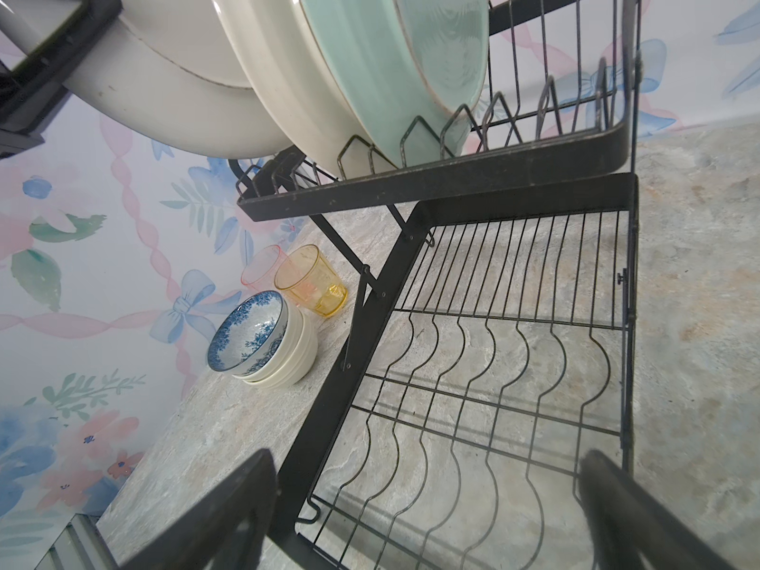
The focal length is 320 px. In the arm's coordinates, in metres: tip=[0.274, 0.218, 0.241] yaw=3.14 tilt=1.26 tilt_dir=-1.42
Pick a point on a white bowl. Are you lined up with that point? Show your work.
White bowl: pixel (292, 356)
Where the gripper would land if lowered vertically: (550, 552)
Offset right in the picture ~ -0.264 m
Offset up in the picture ~ 0.197 m
Picture right, in the arm's axes = (cos(yaw), sin(yaw)) = (cos(3.14), sin(3.14)) = (-1.000, 0.002)
Picture up, in the arm's axes = (-sin(yaw), cos(yaw)) = (-0.002, -1.000)
Move = offset right * picture right + offset up * picture up = -0.264 * (-1.000, 0.002) + 0.197 * (-0.002, -1.000) = (0.264, -0.198) m
Target = tip + move = (0.274, 0.218) + (0.264, -0.198) = (0.538, 0.020) m
Length of the move = sqrt(0.264**2 + (-0.198)**2) = 0.330 m
Lined up (within 0.02 m)? 0.330 >= 0.02, so no
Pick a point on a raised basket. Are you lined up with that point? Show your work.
Raised basket: pixel (440, 182)
Where the gripper would land if lowered vertically: (550, 552)
Offset right in the picture ~ 0.016 m, ignoring height (the point only appears left of the landing spot because of the viewpoint)
Offset up in the picture ~ 0.117 m
Picture right, in the arm's axes = (cos(yaw), sin(yaw)) = (cos(3.14), sin(3.14)) = (-1.000, 0.002)
Picture up, in the arm's axes = (-sin(yaw), cos(yaw)) = (-0.002, -1.000)
Move = offset right * picture right + offset up * picture up = 0.016 * (-1.000, 0.002) + 0.117 * (-0.002, -1.000) = (-0.016, -0.117) m
Target = tip + move = (0.274, 0.218) + (-0.016, -0.117) = (0.258, 0.101) m
Length of the move = sqrt((-0.016)**2 + (-0.117)**2) = 0.118 m
Lined up (within 0.02 m)? 0.118 >= 0.02, so no
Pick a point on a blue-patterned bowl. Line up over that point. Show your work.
Blue-patterned bowl: pixel (247, 330)
Where the gripper would land if lowered vertically: (550, 552)
Offset right in the picture ~ -0.344 m
Offset up in the picture ~ 0.246 m
Picture right, in the arm's axes = (cos(yaw), sin(yaw)) = (cos(3.14), sin(3.14)) = (-1.000, 0.002)
Picture up, in the arm's axes = (-sin(yaw), cos(yaw)) = (-0.002, -1.000)
Move = offset right * picture right + offset up * picture up = -0.344 * (-1.000, 0.002) + 0.246 * (-0.002, -1.000) = (0.344, -0.247) m
Target = tip + move = (0.274, 0.218) + (0.344, -0.247) = (0.618, -0.029) m
Length of the move = sqrt(0.344**2 + (-0.247)**2) = 0.423 m
Lined up to begin with (within 0.02 m)? 0.423 >= 0.02, so no
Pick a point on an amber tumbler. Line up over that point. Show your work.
Amber tumbler: pixel (313, 280)
Where the gripper would land if lowered vertically: (550, 552)
Offset right in the picture ~ -0.245 m
Offset up in the picture ~ 0.300 m
Picture right, in the arm's axes = (cos(yaw), sin(yaw)) = (cos(3.14), sin(3.14)) = (-1.000, 0.002)
Picture up, in the arm's axes = (-sin(yaw), cos(yaw)) = (-0.002, -1.000)
Move = offset right * picture right + offset up * picture up = -0.245 * (-1.000, 0.002) + 0.300 * (-0.002, -1.000) = (0.244, -0.300) m
Target = tip + move = (0.274, 0.218) + (0.244, -0.300) = (0.518, -0.082) m
Length of the move = sqrt(0.244**2 + (-0.300)**2) = 0.387 m
Lined up to begin with (within 0.02 m)? 0.387 >= 0.02, so no
